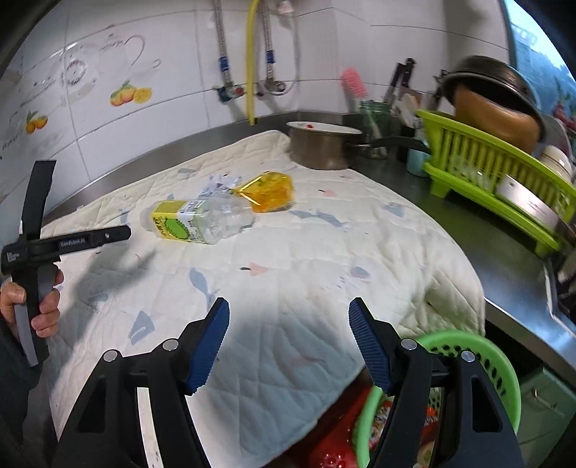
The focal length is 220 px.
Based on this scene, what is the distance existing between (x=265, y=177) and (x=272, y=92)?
1.173 feet

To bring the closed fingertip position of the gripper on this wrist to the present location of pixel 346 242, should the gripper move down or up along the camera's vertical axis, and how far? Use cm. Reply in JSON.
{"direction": "up", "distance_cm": 4.0}

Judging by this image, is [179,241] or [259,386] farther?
[179,241]

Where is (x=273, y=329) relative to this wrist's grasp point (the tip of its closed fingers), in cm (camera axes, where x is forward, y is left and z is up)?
(7.4, 1.4, -4.5)

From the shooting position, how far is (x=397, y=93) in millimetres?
549

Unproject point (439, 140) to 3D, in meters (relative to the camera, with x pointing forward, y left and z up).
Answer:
(0.331, -0.305, 0.209)

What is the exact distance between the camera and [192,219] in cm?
27.3

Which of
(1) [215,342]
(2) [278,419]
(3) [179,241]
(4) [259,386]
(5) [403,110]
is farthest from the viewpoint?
(5) [403,110]

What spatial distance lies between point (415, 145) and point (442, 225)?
177 mm

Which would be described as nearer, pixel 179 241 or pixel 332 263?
pixel 332 263

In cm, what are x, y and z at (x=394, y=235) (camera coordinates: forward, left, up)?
(28.6, -15.0, 1.4)

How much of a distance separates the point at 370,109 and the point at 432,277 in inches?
19.46

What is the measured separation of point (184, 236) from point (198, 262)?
5.7cm

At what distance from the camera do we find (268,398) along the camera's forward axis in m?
0.151

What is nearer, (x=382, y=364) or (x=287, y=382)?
(x=382, y=364)

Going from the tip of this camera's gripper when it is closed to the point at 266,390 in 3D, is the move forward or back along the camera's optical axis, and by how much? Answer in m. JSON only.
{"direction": "forward", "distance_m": 0.027}

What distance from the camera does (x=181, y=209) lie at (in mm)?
285

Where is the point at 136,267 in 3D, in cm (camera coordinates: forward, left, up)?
(28.1, 23.0, -3.5)

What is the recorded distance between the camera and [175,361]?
0.066m

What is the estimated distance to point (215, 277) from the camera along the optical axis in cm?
26.0

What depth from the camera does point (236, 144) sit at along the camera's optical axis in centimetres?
53.6

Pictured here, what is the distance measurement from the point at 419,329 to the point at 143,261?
474 mm

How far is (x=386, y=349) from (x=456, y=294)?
249mm

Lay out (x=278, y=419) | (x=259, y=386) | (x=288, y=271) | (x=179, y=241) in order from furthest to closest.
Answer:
(x=179, y=241) > (x=288, y=271) > (x=259, y=386) > (x=278, y=419)

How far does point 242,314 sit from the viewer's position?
0.218 m

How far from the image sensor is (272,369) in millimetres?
171

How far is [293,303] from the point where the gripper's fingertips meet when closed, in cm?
9.8
